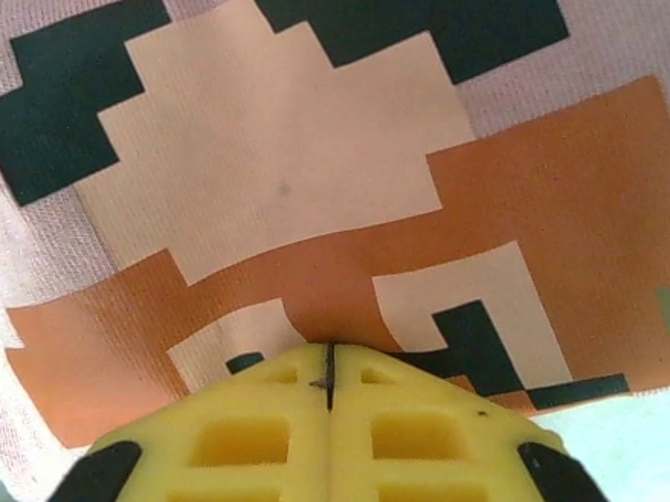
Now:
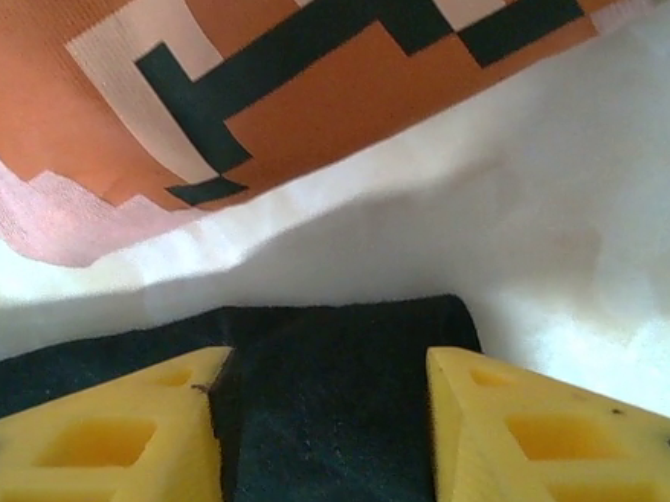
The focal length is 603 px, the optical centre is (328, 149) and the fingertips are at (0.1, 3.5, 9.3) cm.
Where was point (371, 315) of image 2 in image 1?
out of view
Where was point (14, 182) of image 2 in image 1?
[49, 441]
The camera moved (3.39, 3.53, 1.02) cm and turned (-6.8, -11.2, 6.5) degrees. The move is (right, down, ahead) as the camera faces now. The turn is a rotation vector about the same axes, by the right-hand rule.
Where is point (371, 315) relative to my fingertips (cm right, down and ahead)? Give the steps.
In image 1: out of view, so can't triangulate
Estimated depth ≈ 11.1 cm
Right of the camera = (x - centre x) · depth / focal length = (371 - 328) · 11.1 / 603 = 0.8 cm
Down from the camera = (y - centre y) · depth / focal length = (315 - 149) · 11.1 / 603 = 3.1 cm
From the fingertips = (right, down, depth) - fingertips = (0.8, 3.1, 11.1) - (0.1, 3.5, 9.3) = (0.7, -0.4, 1.8) cm
Between the fingers? no
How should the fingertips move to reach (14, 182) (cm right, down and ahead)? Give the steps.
In image 1: (49, 441)
Lens distortion: small
Corrected for the turn = (49, 441) rotated by (6.8, 11.2, -6.5) degrees = (218, 363)
Parallax in x = 218 - 14 = 204 px
Pixels from centre = 218 - 328 = -110 px
Depth = (focal length · move right - pixels from centre · move ahead) / parallax = (603 · 3.39 - (-110) · 1.02) / 204 = (2044.17 - (-112.2)) / 204 = 2156.37 / 204 = 10.6 cm
Right of the camera = (x - centre x) · depth / focal length = (14 - 328) · 10.6 / 603 = -5.5 cm
Down from the camera = (y - centre y) · depth / focal length = (182 - 149) · 10.6 / 603 = 0.6 cm
From the fingertips = (right, down, depth) - fingertips = (-5.5, 0.6, 10.6) - (0.1, 3.5, 9.3) = (-5.6, -2.9, 1.3) cm
Between the fingers? no
